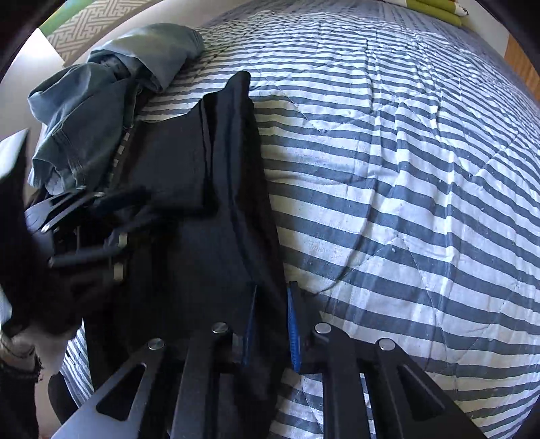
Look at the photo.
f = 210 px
**Question:** Depth to the spot at <277, 304>, please. Answer in centimeters. Just the number.
**Answer:** 12.2

**Question:** Determine the additional camera distance of the spot at <133, 151> over the spot at <207, 344>. Answer in centimeters. Just the number.
**Answer:** 14.0

**Question:** Is the spot at <220, 65> nearer to the camera than the spot at <139, 325>, or the other way round?
**Answer:** spot at <139, 325>

**Question:** Depth to the spot at <312, 257>, please. Answer in centimeters. Just the number.
**Answer:** 12.9

**Question:** What's the z-distance of the spot at <295, 192> from the camera (centimeters)? Just the number.
**Answer:** 14.5

